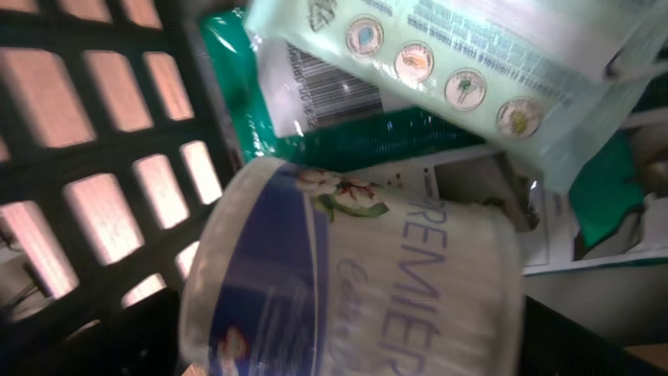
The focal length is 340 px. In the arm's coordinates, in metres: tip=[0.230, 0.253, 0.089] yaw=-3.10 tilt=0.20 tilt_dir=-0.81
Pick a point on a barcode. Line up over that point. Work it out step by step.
Barcode: at (344, 98)
Going straight down, the gripper lands at: (333, 308)
Offset right in the picture ≈ -0.005 m, ignoring height (the point only appears right of the landing spot because of the viewpoint)
Offset up in the picture ≈ 0.054 m
Picture right, in the arm's axes = (cos(yaw), sin(yaw)) = (cos(-3.10), sin(-3.10)) = (-0.999, -0.042)
Picture up, in the arm's axes = (-sin(yaw), cos(yaw)) = (0.042, -0.999)
Move = offset right × picture right + offset up × picture up = -0.005 × (-0.999, -0.042) + 0.054 × (0.042, -0.999) = (0.007, -0.054) m
Target = tip + move = (0.230, 0.253) + (0.007, -0.054) = (0.237, 0.199) m
Length of the move = √(0.007² + (-0.054)²) = 0.054 m
Lined up before the move (within 0.02 m)? 0.054 ≥ 0.02, so no
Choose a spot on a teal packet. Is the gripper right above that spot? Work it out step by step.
Teal packet: at (316, 119)
Going straight down, the gripper lands at: (333, 308)
Offset right in the picture ≈ -0.016 m
Offset up in the picture ≈ 0.046 m
Picture right, in the arm's axes = (cos(yaw), sin(yaw)) = (cos(-3.10), sin(-3.10)) = (-0.999, -0.042)
Picture up, in the arm's axes = (-sin(yaw), cos(yaw)) = (0.042, -0.999)
Move = offset right × picture right + offset up × picture up = -0.016 × (-0.999, -0.042) + 0.046 × (0.042, -0.999) = (0.018, -0.045) m
Target = tip + move = (0.230, 0.253) + (0.018, -0.045) = (0.248, 0.208) m
Length of the move = √(0.018² + (-0.045)²) = 0.048 m
Lined up (within 0.02 m)? 0.048 ≥ 0.02, so no
